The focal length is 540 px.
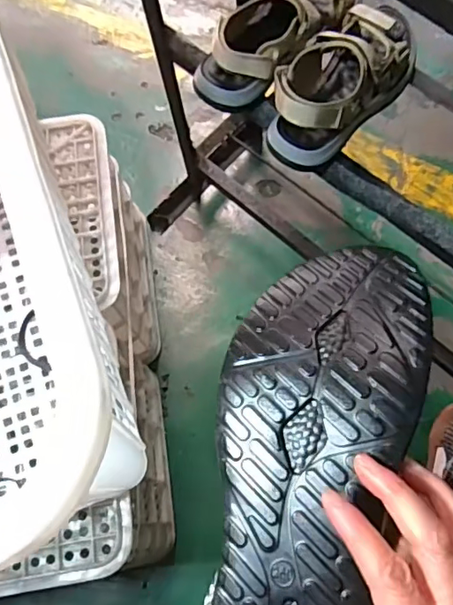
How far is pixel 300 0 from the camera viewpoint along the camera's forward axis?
654 mm

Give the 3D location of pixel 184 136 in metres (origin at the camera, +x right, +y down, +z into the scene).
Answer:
(-0.076, -0.304, 1.006)

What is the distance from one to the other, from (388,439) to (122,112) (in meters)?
1.134

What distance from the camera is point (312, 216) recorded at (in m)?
1.116

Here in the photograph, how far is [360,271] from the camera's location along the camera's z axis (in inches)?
12.25

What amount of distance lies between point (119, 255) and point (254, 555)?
24.98 inches

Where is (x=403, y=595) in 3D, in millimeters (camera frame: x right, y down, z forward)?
(74, 123, 216)

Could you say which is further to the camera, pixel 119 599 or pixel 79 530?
pixel 119 599

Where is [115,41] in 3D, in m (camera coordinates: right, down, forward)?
(-0.259, -0.611, 1.310)

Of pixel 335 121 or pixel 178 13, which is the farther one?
pixel 178 13

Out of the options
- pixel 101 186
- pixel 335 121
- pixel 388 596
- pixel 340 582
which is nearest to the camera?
pixel 388 596

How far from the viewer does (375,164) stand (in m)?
1.163

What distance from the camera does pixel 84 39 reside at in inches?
51.71

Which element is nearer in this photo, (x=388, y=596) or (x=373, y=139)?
(x=388, y=596)

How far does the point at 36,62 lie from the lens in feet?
4.187

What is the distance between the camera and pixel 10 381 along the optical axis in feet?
2.443

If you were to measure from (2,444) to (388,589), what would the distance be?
63.1 centimetres

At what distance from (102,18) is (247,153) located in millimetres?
517

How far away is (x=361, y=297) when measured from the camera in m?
0.302

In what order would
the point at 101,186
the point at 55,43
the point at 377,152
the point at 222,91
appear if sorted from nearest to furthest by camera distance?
the point at 222,91, the point at 101,186, the point at 377,152, the point at 55,43

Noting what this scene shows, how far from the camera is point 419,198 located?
112.5cm

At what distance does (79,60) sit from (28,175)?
0.654 metres

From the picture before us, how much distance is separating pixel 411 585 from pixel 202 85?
2.144 feet
